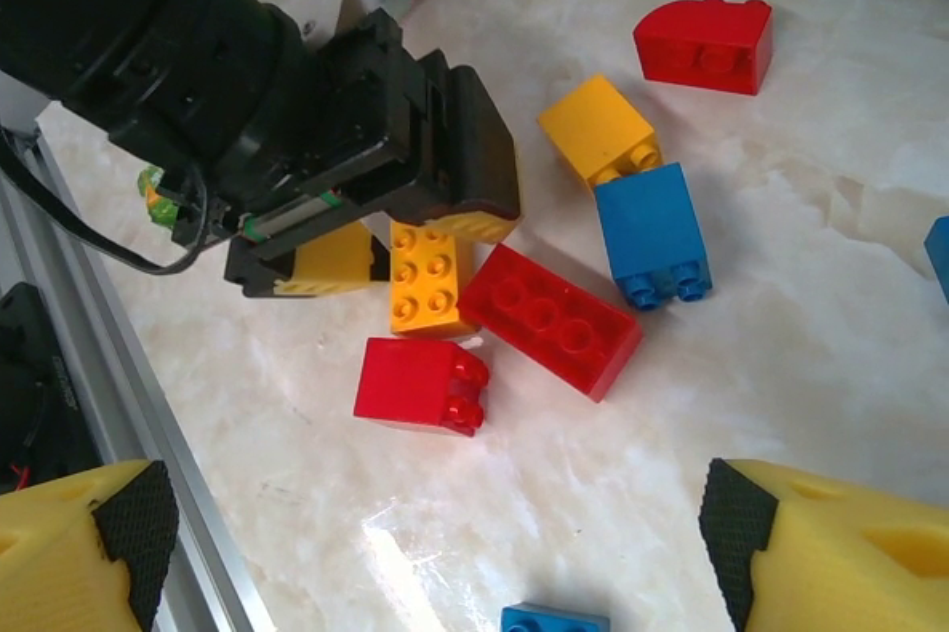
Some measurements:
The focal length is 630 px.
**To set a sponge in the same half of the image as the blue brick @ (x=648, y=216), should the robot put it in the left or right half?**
right

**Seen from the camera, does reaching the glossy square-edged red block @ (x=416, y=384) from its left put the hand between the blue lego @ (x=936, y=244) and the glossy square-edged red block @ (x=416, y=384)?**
no

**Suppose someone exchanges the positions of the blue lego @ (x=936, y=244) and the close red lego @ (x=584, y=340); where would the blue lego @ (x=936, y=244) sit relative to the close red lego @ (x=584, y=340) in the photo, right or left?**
left

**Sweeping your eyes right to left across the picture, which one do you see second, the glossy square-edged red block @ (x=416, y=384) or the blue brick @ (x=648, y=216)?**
the glossy square-edged red block

